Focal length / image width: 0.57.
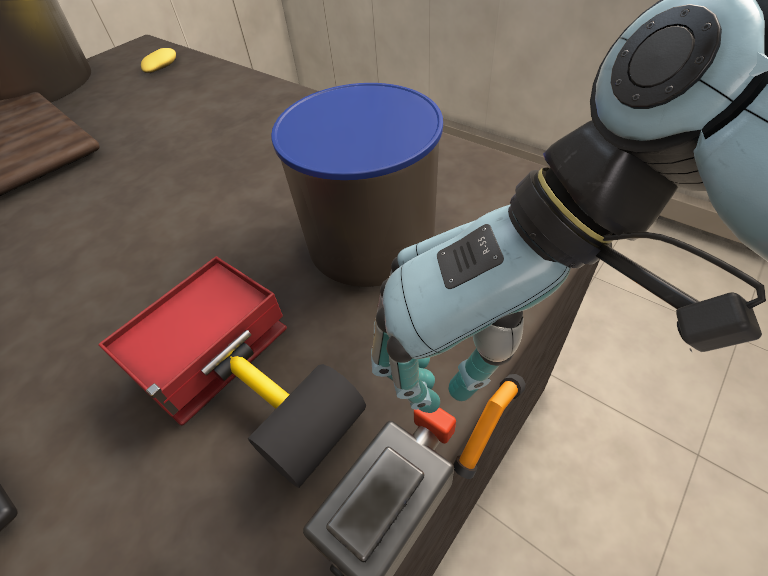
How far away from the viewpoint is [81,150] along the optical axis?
93.9 cm

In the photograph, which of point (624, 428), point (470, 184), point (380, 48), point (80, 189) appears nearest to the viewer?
point (470, 184)

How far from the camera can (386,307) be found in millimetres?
305

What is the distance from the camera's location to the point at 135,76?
123.3cm

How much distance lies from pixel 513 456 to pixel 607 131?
1143 millimetres

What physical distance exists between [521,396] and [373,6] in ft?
6.013

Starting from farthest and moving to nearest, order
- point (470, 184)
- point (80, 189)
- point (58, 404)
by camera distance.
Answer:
point (80, 189) > point (470, 184) > point (58, 404)

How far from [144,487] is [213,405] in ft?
0.368

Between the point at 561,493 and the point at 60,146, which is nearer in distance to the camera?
the point at 60,146

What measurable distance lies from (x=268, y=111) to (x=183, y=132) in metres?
0.197

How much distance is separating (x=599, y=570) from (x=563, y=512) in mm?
133

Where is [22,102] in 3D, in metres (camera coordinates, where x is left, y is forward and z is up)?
(0.880, 1.090, 0.451)

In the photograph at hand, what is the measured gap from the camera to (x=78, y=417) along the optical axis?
56.9cm

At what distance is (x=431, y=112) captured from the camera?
59.2cm

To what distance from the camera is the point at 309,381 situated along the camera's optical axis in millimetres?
500

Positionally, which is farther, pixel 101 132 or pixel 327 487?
pixel 101 132

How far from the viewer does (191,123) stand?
1041 mm

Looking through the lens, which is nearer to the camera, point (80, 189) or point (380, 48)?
point (80, 189)

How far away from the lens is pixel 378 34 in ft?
6.645

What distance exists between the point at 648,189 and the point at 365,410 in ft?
1.338

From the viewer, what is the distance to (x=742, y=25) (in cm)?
17.5

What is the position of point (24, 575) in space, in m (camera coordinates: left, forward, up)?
(0.367, 0.457, -0.293)

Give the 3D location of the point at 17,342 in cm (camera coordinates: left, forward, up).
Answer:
(53.6, 65.5, -8.0)
